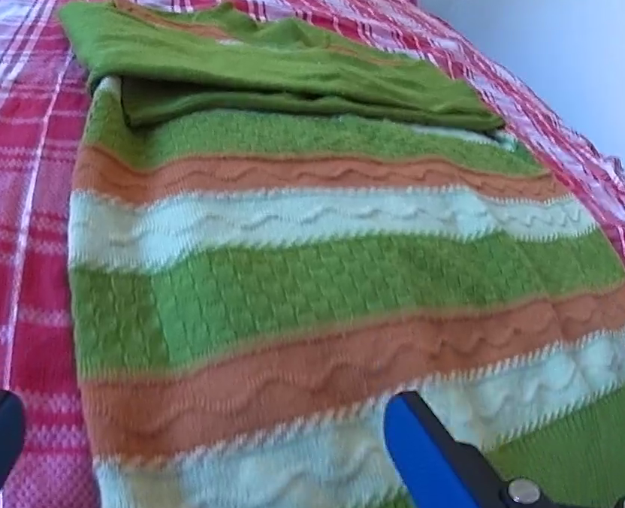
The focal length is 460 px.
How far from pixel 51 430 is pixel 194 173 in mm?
148

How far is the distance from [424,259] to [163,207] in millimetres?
134

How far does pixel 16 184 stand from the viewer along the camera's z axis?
0.20 meters

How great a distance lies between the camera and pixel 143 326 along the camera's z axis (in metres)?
0.17

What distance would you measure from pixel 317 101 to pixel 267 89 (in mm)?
38

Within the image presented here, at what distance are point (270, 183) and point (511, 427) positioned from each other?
0.17 metres

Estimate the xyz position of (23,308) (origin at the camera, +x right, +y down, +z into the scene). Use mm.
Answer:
(-112, 21, 153)

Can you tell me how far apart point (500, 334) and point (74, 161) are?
0.813 ft

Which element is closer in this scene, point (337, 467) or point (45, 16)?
point (337, 467)

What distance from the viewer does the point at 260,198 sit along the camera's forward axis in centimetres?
23.3

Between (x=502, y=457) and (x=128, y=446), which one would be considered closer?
(x=128, y=446)

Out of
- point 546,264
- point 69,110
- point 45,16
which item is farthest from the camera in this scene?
point 45,16

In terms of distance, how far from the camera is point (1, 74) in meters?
0.27

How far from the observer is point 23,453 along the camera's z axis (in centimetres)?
11.9

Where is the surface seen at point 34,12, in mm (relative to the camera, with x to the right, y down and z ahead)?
(-274, -262, 368)

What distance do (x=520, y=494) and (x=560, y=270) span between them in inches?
10.13

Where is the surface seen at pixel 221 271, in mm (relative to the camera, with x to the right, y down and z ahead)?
(-37, 7, 188)

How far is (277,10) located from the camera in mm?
554

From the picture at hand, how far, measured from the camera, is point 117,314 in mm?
165

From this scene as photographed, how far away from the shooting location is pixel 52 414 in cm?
13.2

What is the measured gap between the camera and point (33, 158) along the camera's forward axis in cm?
21.3

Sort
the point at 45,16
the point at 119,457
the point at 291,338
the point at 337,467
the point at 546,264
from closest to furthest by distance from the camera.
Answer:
the point at 119,457, the point at 337,467, the point at 291,338, the point at 546,264, the point at 45,16

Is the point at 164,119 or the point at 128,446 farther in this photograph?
the point at 164,119
